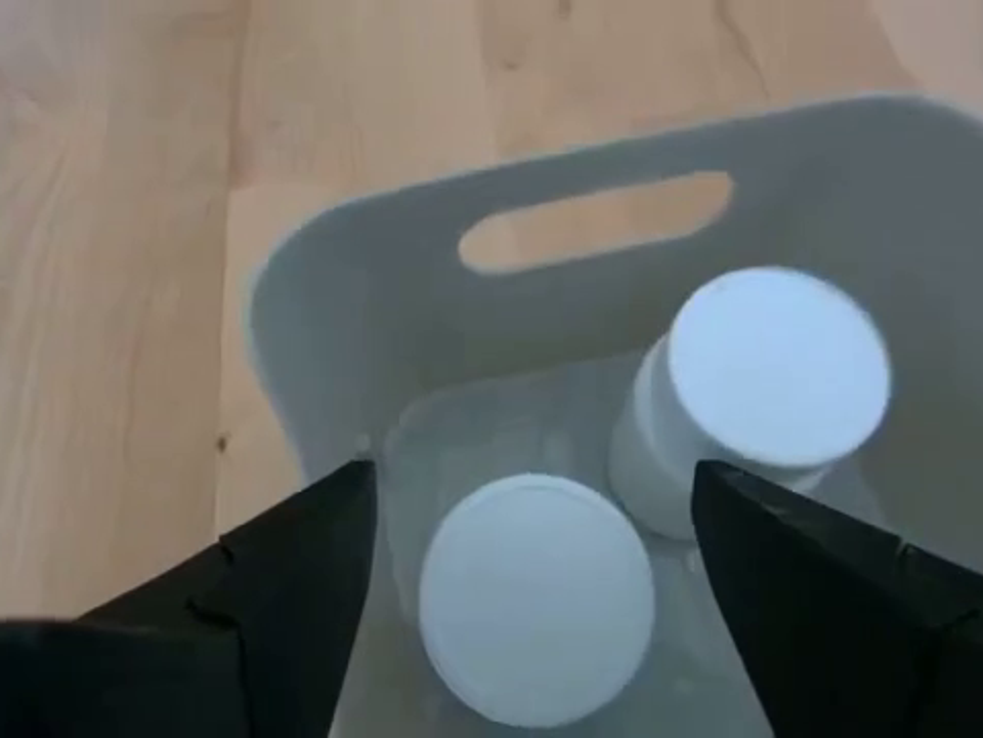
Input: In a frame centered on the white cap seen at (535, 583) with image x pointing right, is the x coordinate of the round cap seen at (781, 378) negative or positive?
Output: Positive
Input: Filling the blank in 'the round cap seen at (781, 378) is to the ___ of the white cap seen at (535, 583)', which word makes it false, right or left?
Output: Left
